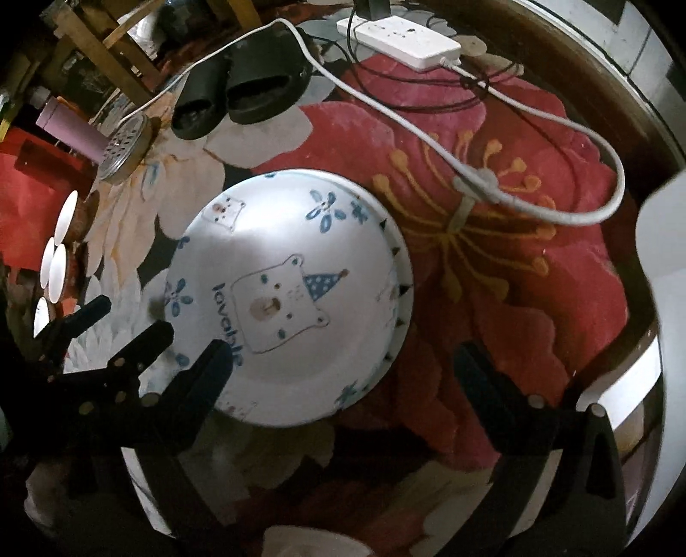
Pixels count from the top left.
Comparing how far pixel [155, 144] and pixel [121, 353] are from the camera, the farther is pixel [155, 144].
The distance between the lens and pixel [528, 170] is 8 in.
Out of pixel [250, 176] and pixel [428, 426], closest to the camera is pixel [428, 426].
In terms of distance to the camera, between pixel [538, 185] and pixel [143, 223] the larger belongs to pixel [143, 223].
